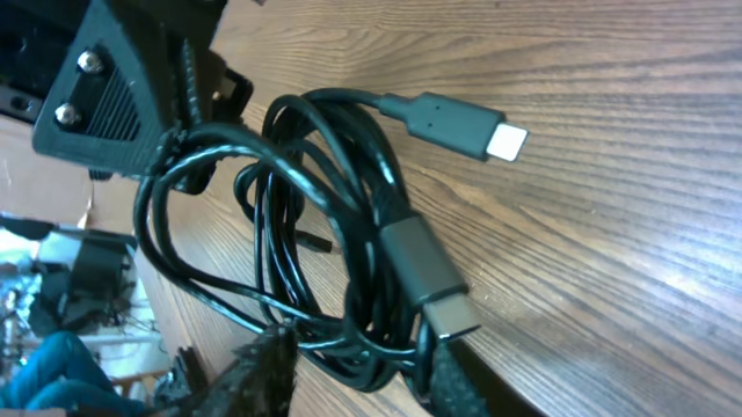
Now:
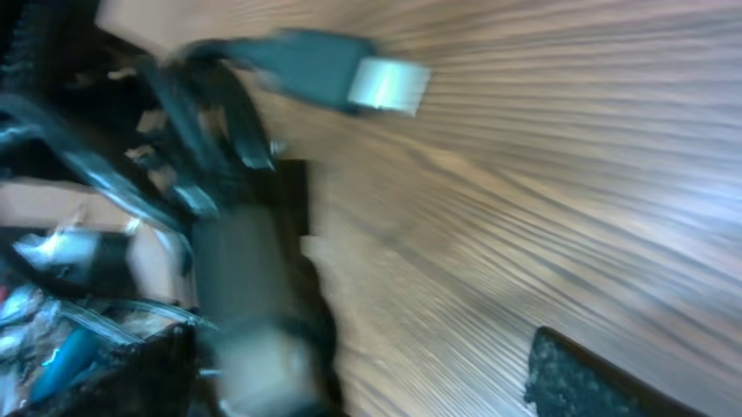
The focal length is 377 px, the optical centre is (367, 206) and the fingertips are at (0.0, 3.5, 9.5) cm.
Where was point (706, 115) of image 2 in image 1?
[703, 178]
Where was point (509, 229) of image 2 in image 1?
[527, 260]
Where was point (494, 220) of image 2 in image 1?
[514, 251]
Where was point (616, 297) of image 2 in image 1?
[623, 325]
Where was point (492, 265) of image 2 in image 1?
[509, 291]
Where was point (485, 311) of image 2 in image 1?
[500, 331]
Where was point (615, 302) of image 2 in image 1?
[622, 330]
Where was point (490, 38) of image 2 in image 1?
[518, 94]
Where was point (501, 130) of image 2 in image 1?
[524, 173]
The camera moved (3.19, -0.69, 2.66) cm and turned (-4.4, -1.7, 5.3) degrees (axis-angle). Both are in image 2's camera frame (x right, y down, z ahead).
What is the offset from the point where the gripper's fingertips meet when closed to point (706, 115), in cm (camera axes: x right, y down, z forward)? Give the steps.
In image 1: (703, 178)
Lens distortion: small
With the camera's turn undone = (703, 178) rotated by (4.4, 1.7, -5.3) degrees = (722, 115)
Disparity in x = 722 - 706 = 16 px
Pixels from centre = 722 - 367 = 355 px
Depth = (focal length * move right - pixels from centre * move ahead) / disparity = (377 * 3.19 - 355 * 2.66) / 16 = (1202.63 - 944.3) / 16 = 258.33 / 16 = 16.1 cm
Right of the camera: about 14.7 cm
Down from the camera: about -3.9 cm
Offset = (right, down, depth) - fingertips = (14.7, -3.9, 16.1) - (0.0, 3.5, 9.5) = (14.7, -7.4, 6.6) cm
Is that point where the fingertips would close? no
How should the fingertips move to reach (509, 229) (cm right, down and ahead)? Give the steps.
In image 1: (527, 260)
Lens distortion: small
With the camera's turn undone = (527, 260) rotated by (4.4, 1.7, -5.3) degrees = (542, 216)
Disparity in x = 542 - 509 = 33 px
Pixels from centre = 542 - 367 = 175 px
Depth = (focal length * move right - pixels from centre * move ahead) / disparity = (377 * 3.19 - 175 * 2.66) / 33 = (1202.63 - 465.5) / 33 = 737.13 / 33 = 22.3 cm
Right of the camera = (x - centre x) * depth / focal length = (509 - 367) * 22.3 / 377 = 8.4 cm
Down from the camera = (y - centre y) * depth / focal length = (229 - 206) * 22.3 / 377 = 1.4 cm
Offset = (right, down, depth) - fingertips = (8.4, 1.4, 22.3) - (0.0, 3.5, 9.5) = (8.4, -2.1, 12.8) cm
Is that point where the fingertips would close? no
